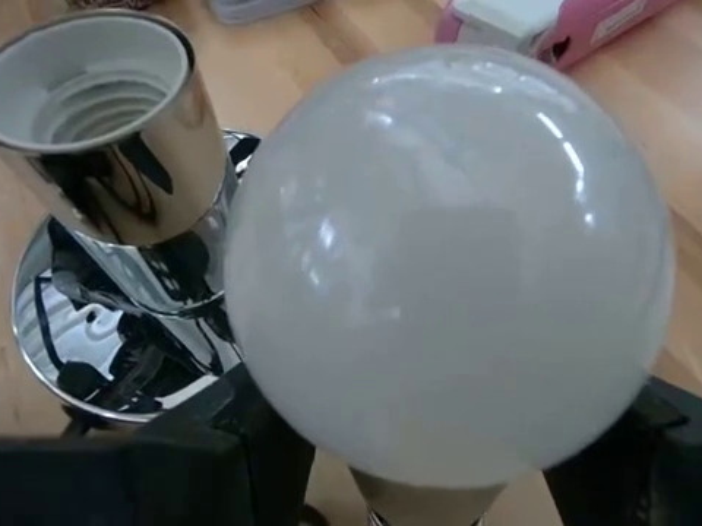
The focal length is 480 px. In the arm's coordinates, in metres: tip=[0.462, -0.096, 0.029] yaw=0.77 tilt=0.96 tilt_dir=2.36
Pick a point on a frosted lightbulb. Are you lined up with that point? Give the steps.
Frosted lightbulb: at (449, 263)
Going straight down, the gripper lands at: (422, 341)
Gap right in the image ≈ -0.001 m
Gap up in the image ≈ -0.017 m, ignoring height (the point only appears above the landing spot because of the viewpoint)
Image right, in the arm's axes = (cos(yaw), sin(yaw)) = (cos(0.77), sin(0.77)) = (0.718, 0.696)
Image up, in the arm's axes = (-sin(yaw), cos(yaw)) = (-0.696, 0.718)
Move = gap right · image right + gap up · image up = -0.001 · (0.718, 0.696) + (-0.017) · (-0.696, 0.718) = (0.011, -0.013) m
New position = tip + move = (0.462, -0.096) + (0.011, -0.013) = (0.473, -0.109) m
Length of the move = √(0.011² + (-0.013)²) = 0.017 m
Lined up (within 0.02 m)? 0.017 < 0.02, so yes
